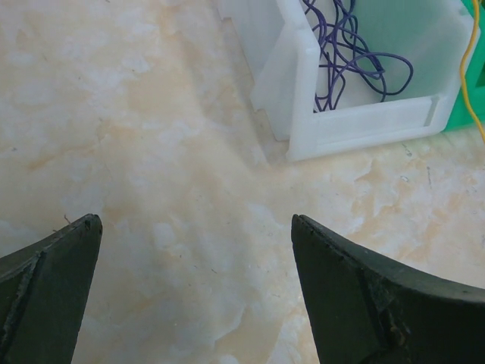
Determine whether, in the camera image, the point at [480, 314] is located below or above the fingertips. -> below
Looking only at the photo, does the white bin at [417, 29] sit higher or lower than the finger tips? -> higher
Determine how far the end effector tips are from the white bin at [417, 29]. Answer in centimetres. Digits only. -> 20.7
